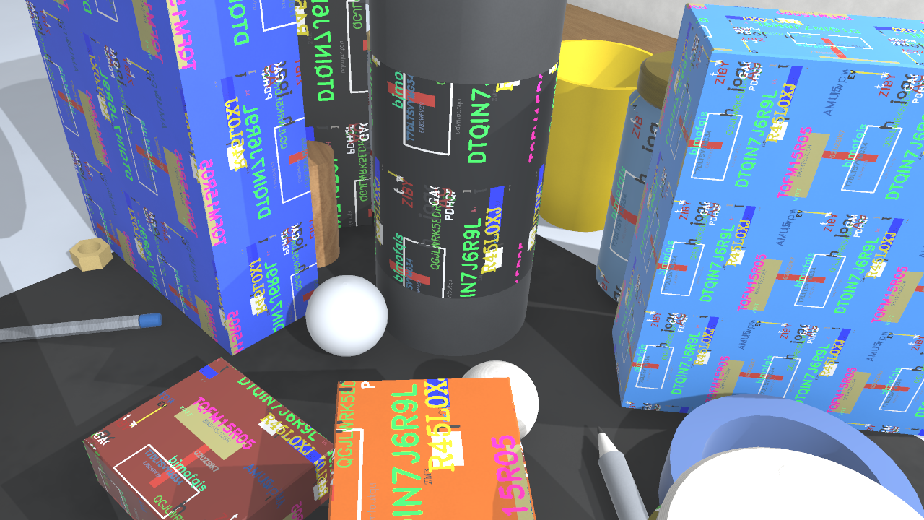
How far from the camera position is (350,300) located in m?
0.367

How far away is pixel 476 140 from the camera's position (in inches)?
12.63

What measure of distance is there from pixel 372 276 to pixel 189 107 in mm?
173

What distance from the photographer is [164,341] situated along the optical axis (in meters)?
0.395

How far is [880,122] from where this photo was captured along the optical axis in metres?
0.273

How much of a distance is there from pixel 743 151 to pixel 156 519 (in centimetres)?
26.7

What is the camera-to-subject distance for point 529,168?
34.5 cm

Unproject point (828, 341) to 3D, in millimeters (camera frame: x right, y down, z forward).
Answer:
(168, 38, 335)

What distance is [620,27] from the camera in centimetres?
299.4

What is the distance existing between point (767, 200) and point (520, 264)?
12.8 centimetres

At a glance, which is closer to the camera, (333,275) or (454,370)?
(454,370)

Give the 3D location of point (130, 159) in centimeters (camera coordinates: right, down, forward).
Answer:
(-16.9, -5.1, 37.2)

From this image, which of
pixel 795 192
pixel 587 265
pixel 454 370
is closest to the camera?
pixel 795 192

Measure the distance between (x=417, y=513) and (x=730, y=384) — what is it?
0.193 m

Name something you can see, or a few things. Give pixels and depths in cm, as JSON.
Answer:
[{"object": "nut", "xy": [91, 254], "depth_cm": 43.7}, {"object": "cup", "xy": [587, 131], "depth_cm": 44.9}]

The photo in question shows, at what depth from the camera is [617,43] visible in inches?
19.40

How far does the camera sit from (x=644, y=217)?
355 millimetres

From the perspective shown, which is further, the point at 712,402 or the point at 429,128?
the point at 712,402
